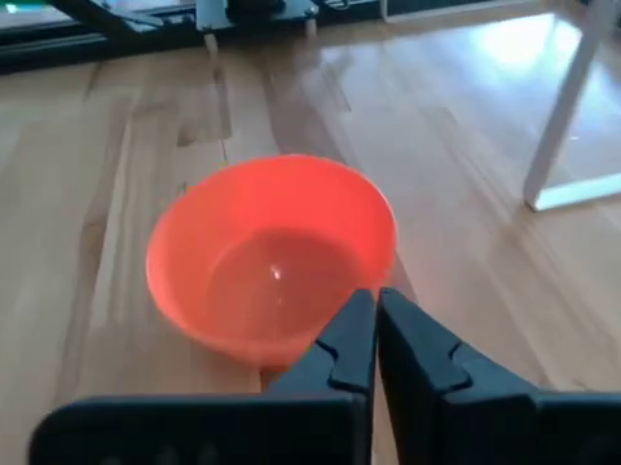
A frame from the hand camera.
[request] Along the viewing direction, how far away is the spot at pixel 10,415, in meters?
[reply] 0.209 m
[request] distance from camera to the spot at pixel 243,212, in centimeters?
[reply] 25.0 cm
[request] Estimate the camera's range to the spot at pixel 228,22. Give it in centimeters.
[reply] 44.0 cm
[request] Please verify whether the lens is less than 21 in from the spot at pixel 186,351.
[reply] Yes
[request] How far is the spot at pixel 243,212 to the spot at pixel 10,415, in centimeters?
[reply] 14.8 cm
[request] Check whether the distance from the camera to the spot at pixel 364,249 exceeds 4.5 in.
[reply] Yes
